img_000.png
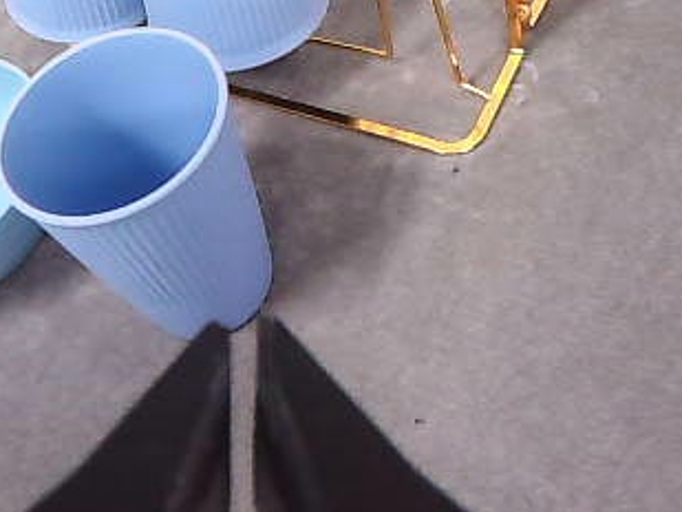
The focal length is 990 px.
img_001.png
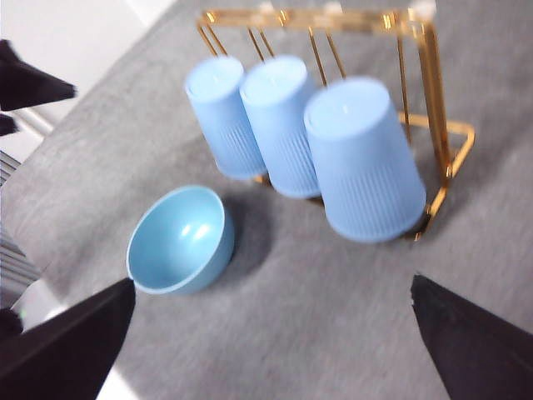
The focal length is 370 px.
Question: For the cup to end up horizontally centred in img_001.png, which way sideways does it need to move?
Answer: left

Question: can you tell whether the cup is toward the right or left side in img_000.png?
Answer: left

